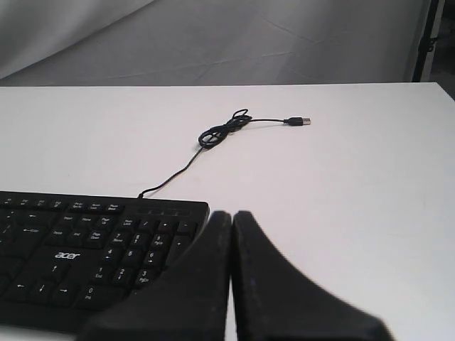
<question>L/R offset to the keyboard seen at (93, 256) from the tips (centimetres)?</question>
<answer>11.3 cm left</answer>
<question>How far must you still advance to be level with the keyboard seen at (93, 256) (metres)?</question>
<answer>roughly 0.151 m</answer>
